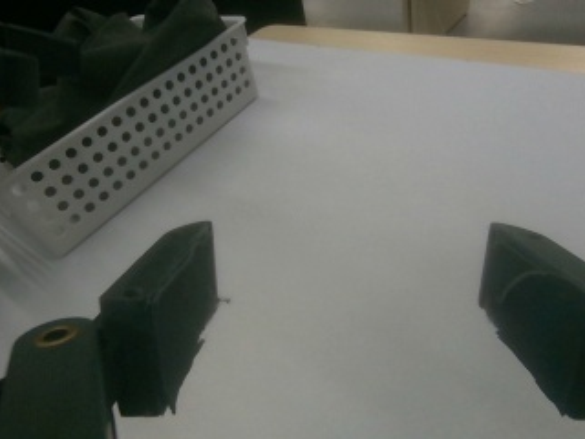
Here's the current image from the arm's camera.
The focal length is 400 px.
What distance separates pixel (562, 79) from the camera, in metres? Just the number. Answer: 0.354
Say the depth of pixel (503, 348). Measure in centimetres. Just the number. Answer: 20.7
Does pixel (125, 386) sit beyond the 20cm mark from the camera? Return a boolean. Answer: False
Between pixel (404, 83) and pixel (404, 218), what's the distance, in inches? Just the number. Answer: 7.5
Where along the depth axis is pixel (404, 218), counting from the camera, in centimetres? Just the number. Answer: 28.4
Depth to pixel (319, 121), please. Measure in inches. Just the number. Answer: 15.5
